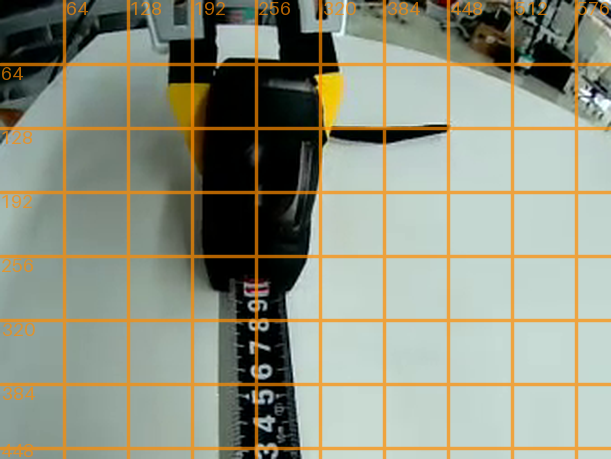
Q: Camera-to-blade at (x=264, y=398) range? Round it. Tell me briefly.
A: Roughly 0.12 m from the viewpoint.
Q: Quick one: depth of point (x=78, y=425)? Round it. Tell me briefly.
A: Somewhere near 0.11 m.
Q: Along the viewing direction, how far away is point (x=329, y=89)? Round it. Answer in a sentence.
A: It's about 0.19 m away.
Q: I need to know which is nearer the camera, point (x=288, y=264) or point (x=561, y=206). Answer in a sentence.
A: That would be point (x=288, y=264).
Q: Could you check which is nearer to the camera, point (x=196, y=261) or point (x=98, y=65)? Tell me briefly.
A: Point (x=196, y=261), it seems.
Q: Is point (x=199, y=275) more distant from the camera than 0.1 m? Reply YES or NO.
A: YES
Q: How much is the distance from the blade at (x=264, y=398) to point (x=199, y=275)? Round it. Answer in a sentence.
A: That's roughly 0.07 m.
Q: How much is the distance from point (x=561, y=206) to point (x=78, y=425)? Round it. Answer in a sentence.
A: That's roughly 0.38 m.
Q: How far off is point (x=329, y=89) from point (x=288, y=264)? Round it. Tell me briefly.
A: Around 0.10 m, point to point.
